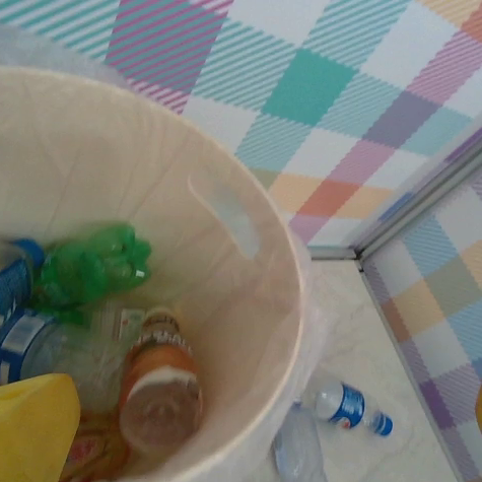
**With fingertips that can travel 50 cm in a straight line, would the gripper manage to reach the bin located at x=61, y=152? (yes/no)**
yes

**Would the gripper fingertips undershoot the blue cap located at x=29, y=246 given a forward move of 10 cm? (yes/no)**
yes

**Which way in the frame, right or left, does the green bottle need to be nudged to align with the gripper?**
right

